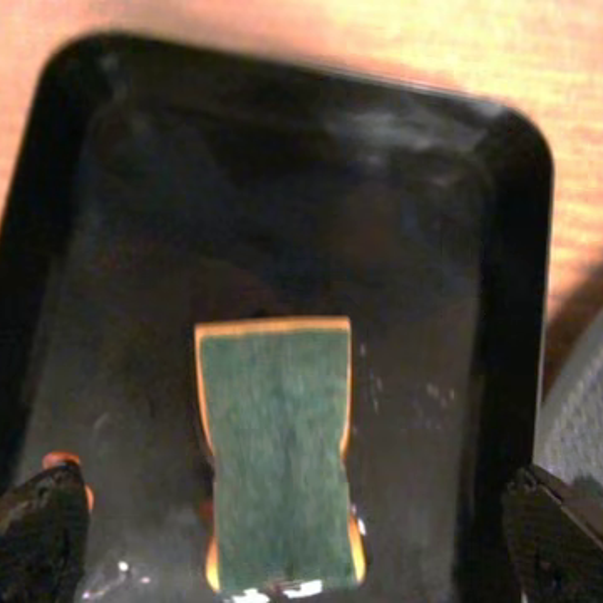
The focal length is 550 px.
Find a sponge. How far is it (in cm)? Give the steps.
Location: (278, 443)
Edges: (210, 463), (345, 455)
Size in the image = sqrt((345 - 210)**2 + (463 - 455)**2) = 135 px
Real size ~ 4.6 cm
Distance = focal length * real size / size in the image = 550 * 4.6 / 135 = 18.7 cm
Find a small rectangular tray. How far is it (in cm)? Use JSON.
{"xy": [94, 252], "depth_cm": 22.0}
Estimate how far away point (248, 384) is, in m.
0.185
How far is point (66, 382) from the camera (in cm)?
20.9
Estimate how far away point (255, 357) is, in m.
0.186
